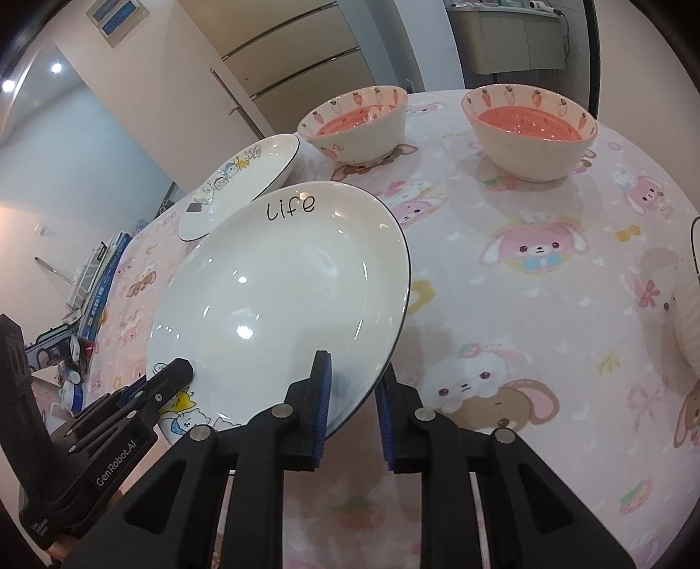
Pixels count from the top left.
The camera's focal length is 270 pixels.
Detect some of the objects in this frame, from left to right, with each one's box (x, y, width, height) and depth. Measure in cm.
pink and white bowl: [298, 86, 110, 78], 19.9 cm
pink and white bowl: [461, 84, 137, 99], 18.3 cm

